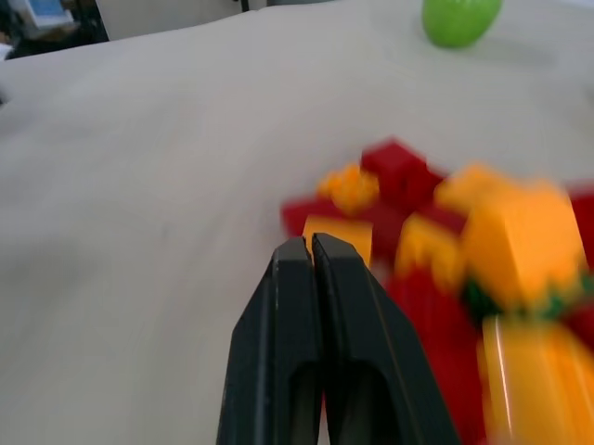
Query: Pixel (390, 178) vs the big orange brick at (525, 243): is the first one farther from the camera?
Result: yep
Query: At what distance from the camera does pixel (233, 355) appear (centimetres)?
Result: 6.2
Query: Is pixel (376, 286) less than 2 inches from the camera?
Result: nope
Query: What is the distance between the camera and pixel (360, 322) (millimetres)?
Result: 62
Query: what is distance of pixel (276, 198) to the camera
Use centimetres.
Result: 23.3
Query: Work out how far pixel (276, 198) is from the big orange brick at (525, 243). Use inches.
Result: 5.5
